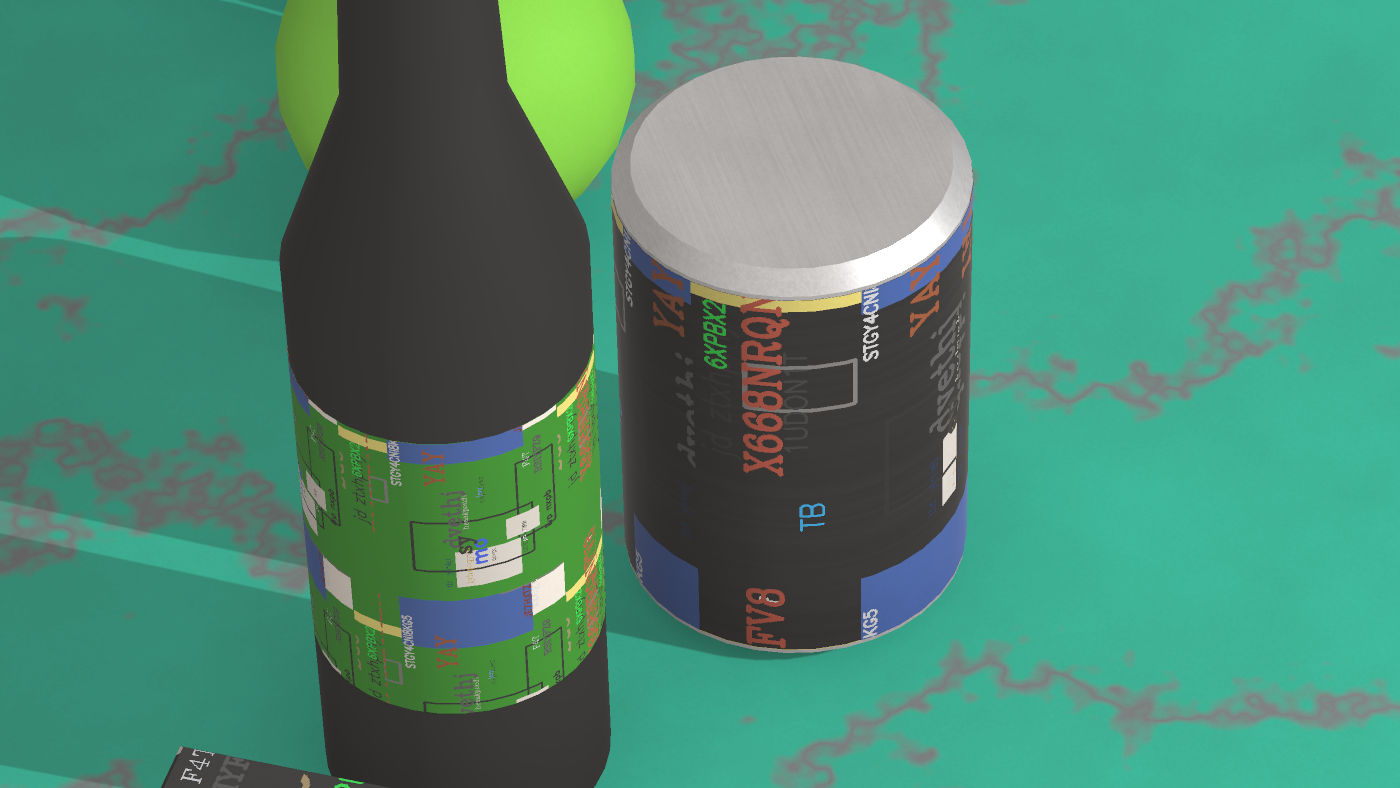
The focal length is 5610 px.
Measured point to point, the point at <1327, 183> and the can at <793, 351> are 0.218m apart.
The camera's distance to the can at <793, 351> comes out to 1.130m.
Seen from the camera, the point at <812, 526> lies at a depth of 1.164m.
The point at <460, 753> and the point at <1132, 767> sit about 0.142m from each other.
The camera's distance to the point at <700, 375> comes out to 1.142m.
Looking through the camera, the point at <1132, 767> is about 1.169m away.
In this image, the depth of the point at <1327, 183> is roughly 1.302m.
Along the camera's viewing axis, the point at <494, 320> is 1.062m out.
